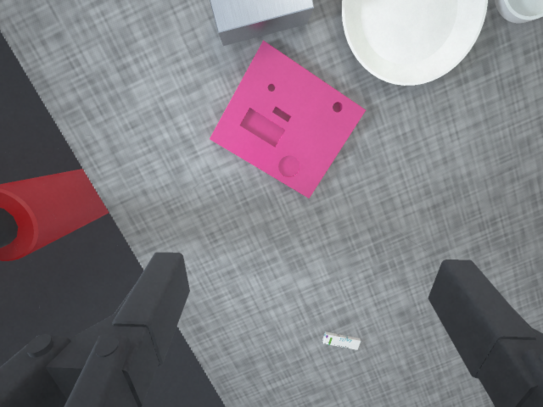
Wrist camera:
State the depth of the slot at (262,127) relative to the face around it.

About 6 millimetres.

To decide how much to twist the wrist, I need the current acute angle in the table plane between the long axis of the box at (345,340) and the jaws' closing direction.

About 14 deg.

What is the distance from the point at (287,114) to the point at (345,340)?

About 315 millimetres.

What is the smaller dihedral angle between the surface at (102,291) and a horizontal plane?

About 90 deg.

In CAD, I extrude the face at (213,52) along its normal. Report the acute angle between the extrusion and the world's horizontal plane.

About 90 deg.

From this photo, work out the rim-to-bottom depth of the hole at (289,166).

About 3 millimetres.

